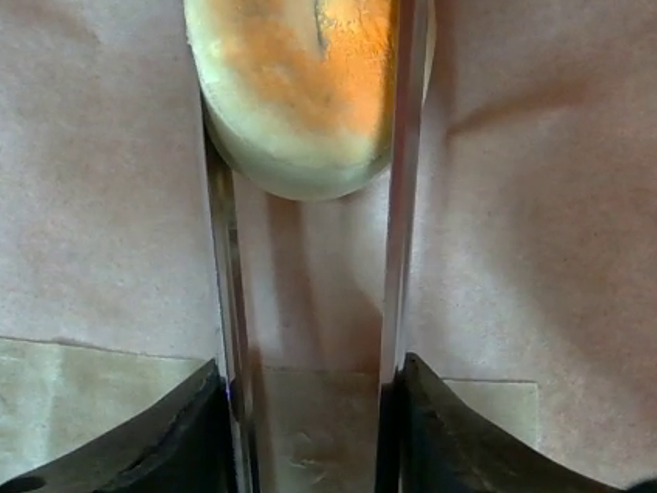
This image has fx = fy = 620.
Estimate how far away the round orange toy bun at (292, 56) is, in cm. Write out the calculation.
True size ≈ 4.0 cm
Edge pixels: (194, 56), (394, 56)
Apparent size = 394 − 194 = 200 px
Depth = focal length × true size ÷ apparent size = 620 × 4.0 ÷ 200 = 12.4 cm
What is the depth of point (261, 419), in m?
0.161
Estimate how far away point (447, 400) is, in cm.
11.0
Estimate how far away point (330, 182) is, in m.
0.125
